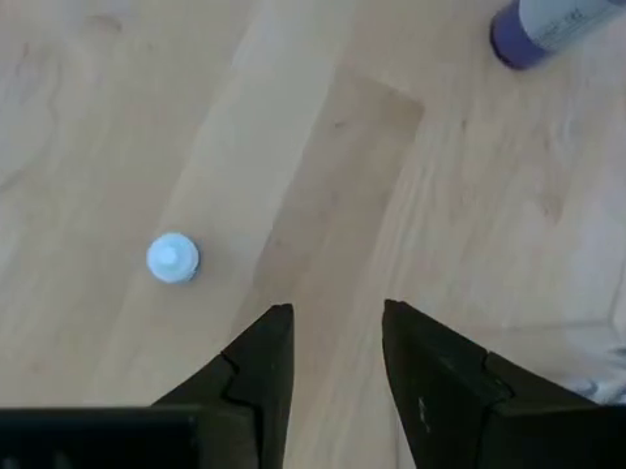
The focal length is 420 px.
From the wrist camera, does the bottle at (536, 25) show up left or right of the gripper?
Right

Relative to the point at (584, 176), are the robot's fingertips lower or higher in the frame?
Lower

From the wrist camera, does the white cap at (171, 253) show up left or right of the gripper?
Left

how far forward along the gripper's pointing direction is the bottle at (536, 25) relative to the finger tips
Approximately 12.2cm

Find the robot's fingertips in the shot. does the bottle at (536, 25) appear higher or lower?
Higher

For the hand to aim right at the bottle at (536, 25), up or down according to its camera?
Up

